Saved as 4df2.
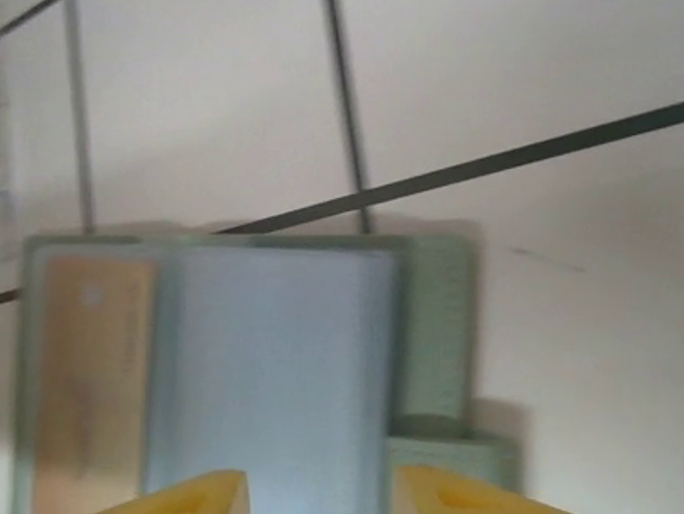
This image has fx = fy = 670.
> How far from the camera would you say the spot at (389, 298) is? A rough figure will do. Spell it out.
fifteen centimetres
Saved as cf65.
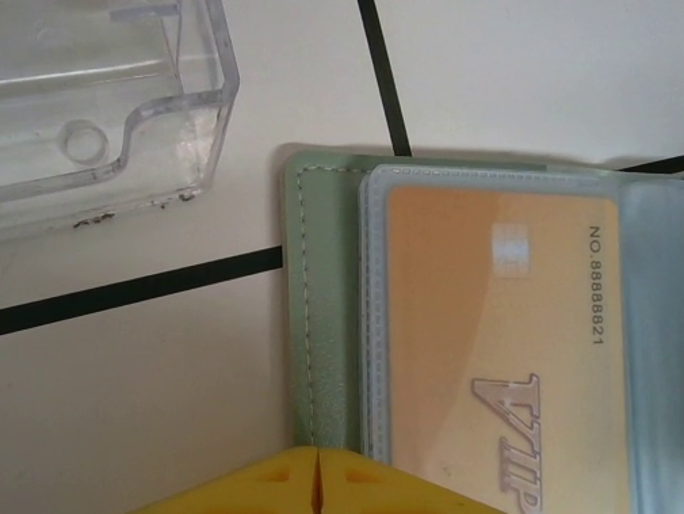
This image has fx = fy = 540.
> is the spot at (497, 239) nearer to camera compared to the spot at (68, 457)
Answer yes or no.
no
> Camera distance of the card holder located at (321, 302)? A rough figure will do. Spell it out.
ten centimetres
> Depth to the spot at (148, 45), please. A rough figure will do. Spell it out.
nine centimetres
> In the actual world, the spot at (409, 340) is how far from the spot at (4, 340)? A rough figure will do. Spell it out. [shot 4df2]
sixteen centimetres
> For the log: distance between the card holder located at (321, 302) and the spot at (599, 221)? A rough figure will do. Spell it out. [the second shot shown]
six centimetres
